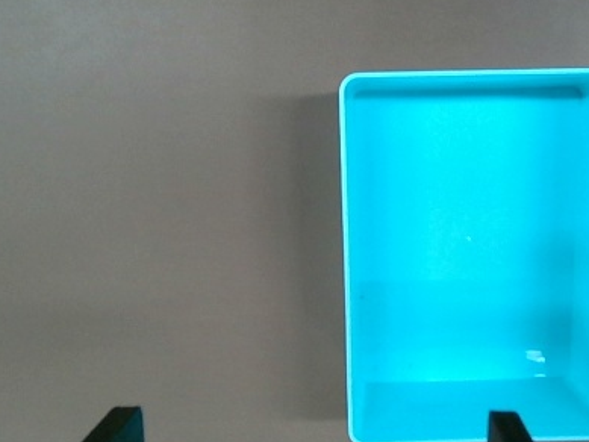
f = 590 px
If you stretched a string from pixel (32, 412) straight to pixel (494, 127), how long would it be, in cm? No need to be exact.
54

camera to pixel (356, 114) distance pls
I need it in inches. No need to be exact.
21

